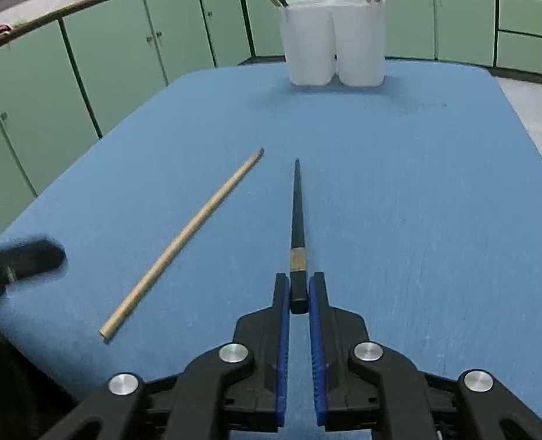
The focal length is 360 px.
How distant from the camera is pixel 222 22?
2.047 metres

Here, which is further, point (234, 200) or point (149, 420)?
point (234, 200)

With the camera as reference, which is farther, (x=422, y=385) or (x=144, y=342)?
(x=144, y=342)

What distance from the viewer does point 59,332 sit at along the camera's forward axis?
0.744ft

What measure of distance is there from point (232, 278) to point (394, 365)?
0.178 m

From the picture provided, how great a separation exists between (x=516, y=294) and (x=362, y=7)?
37.8 cm

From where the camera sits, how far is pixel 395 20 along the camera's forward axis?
1760mm

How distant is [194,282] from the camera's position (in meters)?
0.247

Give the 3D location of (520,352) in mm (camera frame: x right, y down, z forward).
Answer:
(138, 79, 156)

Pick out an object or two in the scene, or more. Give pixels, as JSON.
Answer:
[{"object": "black chopstick", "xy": [297, 215]}]

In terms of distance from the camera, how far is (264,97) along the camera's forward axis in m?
0.488

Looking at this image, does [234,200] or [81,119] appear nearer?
[234,200]

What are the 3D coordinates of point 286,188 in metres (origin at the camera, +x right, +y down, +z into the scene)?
(0.014, -0.027, 0.310)

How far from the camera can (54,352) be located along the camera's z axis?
215 mm

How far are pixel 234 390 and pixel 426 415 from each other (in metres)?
0.042

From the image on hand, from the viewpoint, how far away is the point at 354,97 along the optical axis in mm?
440

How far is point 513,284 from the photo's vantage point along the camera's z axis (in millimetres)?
190

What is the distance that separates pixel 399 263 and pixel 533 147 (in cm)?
22.3
